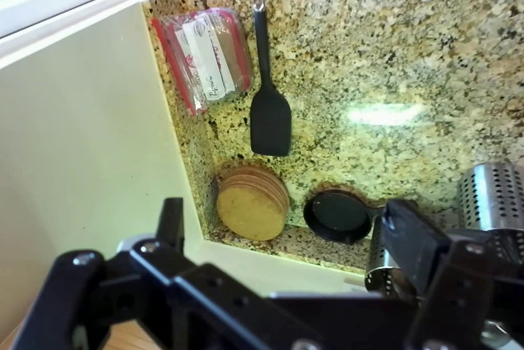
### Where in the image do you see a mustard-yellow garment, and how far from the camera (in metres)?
I can't answer that: there isn't a mustard-yellow garment in the photo.

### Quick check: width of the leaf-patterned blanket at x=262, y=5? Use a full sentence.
I'd need a view that shows the leaf-patterned blanket, and this one doesn't.

### Locate the plastic bag with one point.
x=211, y=61

### Where in the image can you see the counter?
x=345, y=75

### Is a spatula in the frame?
yes

### Do you have the black pan in sight?
yes

